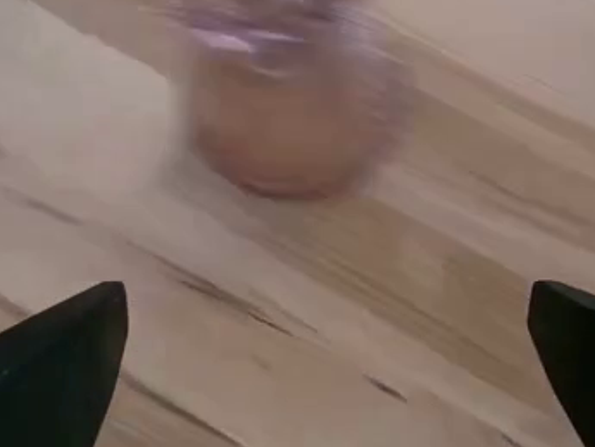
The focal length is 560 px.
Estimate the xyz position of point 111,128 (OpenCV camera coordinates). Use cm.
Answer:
(-6.3, -3.2, 18.6)

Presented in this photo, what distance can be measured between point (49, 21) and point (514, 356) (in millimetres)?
190

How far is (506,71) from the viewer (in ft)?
0.59

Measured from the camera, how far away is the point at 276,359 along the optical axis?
17.9 cm

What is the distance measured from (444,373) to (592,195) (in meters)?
0.07

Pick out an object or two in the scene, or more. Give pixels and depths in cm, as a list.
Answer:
- pink holder [285,59]: 18.4 cm

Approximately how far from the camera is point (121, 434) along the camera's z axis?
7.12 inches

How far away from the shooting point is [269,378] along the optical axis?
0.586 ft

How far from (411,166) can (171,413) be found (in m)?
0.11

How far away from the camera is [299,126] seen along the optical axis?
0.18 meters

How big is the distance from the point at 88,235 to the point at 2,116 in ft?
0.17

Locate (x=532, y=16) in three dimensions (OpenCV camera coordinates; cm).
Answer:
(7.6, -6.7, 17.9)

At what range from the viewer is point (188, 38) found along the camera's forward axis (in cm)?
18.6

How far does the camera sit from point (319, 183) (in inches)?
7.12

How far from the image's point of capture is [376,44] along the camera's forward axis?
0.18 meters
